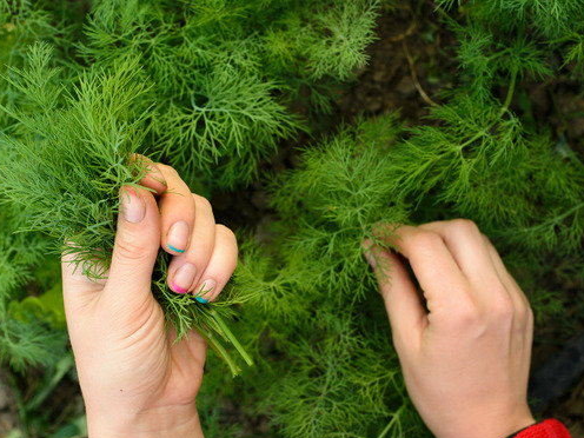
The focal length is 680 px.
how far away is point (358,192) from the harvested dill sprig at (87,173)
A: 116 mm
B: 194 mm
B
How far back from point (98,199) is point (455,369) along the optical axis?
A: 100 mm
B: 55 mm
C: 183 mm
A
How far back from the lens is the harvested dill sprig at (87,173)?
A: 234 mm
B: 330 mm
B
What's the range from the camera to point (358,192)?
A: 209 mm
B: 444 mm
B
